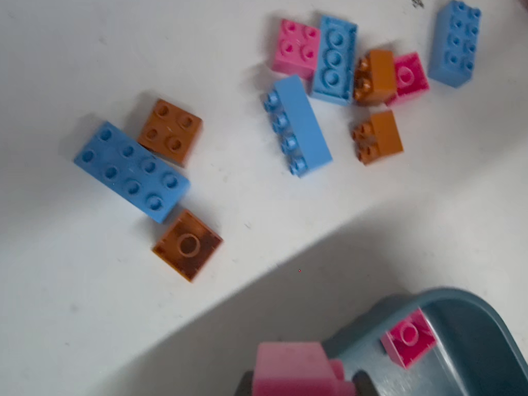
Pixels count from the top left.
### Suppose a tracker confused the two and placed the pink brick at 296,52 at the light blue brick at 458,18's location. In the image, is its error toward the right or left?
Right.

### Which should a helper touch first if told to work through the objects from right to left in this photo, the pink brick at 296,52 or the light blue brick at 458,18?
The light blue brick.

